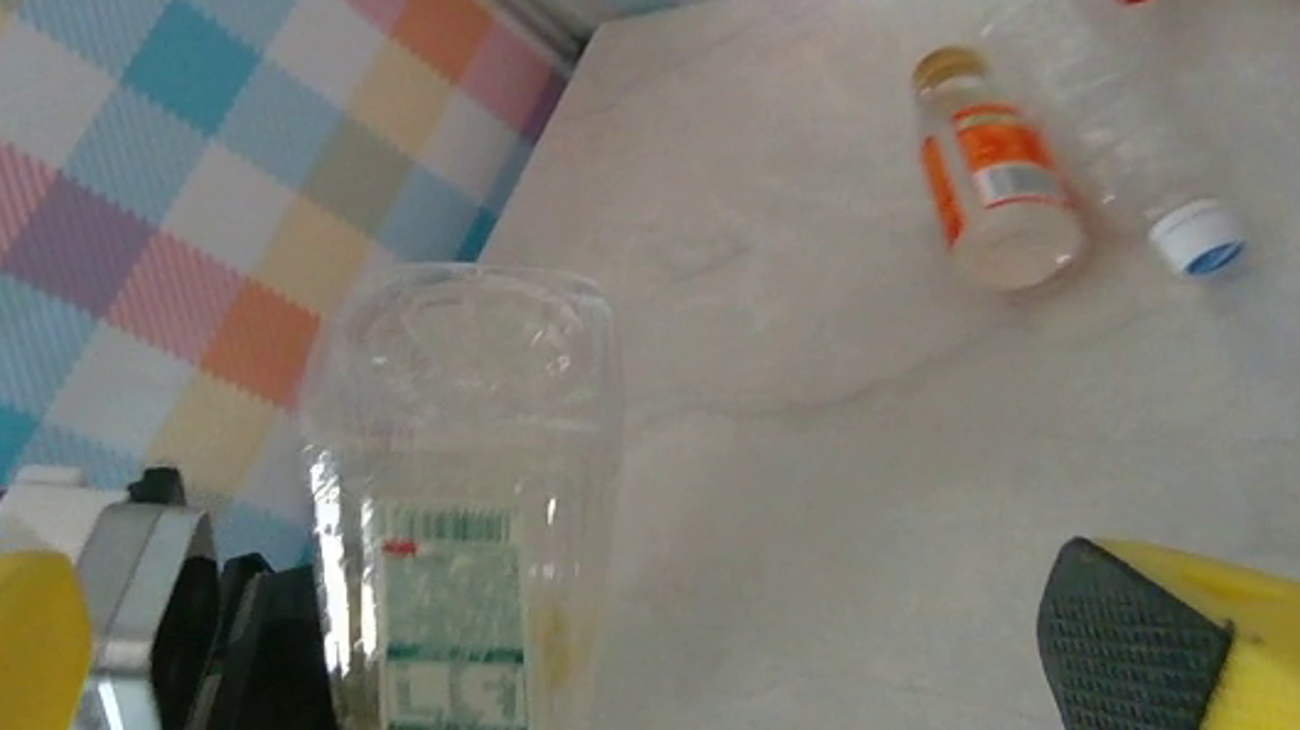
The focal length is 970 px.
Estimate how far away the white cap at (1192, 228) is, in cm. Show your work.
Actual size ≈ 3.0 cm
Edges: (1180, 206), (1215, 268)
Size in pixels = √((1215 − 1180)² + (268 − 206)²) = 71 px
Depth = focal length × actual size ÷ size in pixels = 970 × 3.0 ÷ 71 = 41.0 cm
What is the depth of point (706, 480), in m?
0.572
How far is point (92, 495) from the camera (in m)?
0.226
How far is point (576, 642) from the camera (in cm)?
18.4
